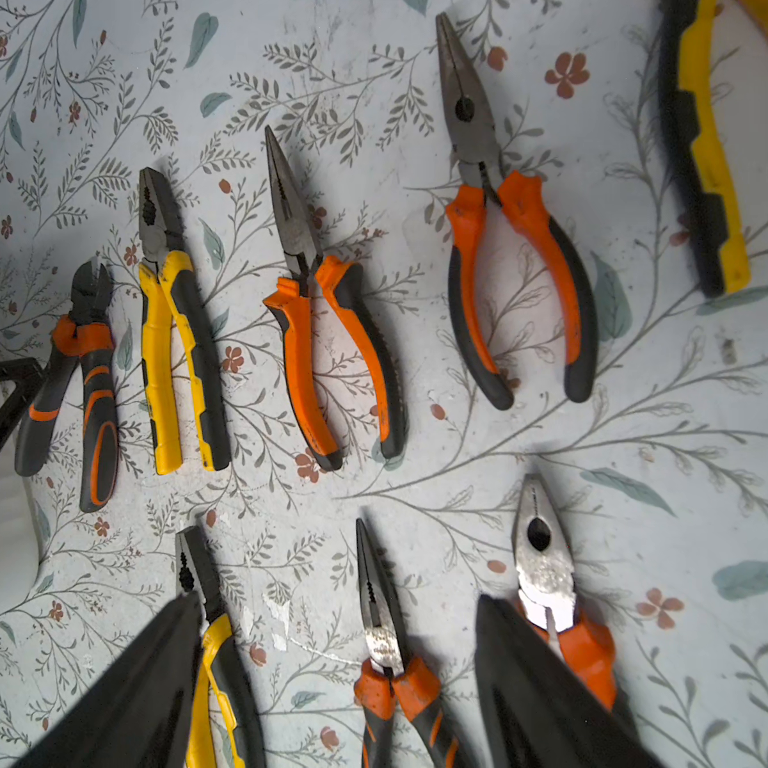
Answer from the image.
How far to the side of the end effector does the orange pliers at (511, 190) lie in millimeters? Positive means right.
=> 68
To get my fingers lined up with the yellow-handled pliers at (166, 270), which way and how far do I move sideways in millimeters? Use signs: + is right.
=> -106
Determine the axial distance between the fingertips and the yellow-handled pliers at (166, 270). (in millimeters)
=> 191
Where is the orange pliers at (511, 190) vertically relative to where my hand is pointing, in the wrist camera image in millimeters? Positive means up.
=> 73
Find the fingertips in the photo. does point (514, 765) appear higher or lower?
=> lower
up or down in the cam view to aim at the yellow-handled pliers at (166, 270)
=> up
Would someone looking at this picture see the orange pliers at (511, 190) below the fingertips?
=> no
